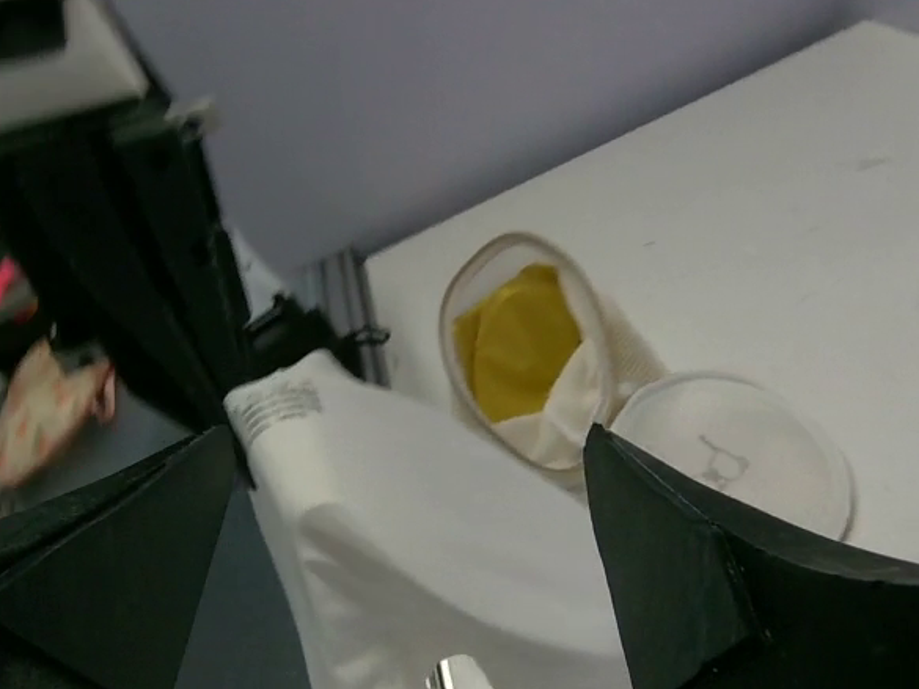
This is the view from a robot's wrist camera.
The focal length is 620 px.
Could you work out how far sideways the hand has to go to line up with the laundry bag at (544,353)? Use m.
Right 0.100 meters.
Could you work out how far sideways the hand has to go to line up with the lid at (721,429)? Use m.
Right 0.223 meters.
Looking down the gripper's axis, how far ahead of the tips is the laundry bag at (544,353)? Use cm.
25.8 centimeters.
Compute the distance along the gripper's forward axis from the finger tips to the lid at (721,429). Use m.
0.178 meters.
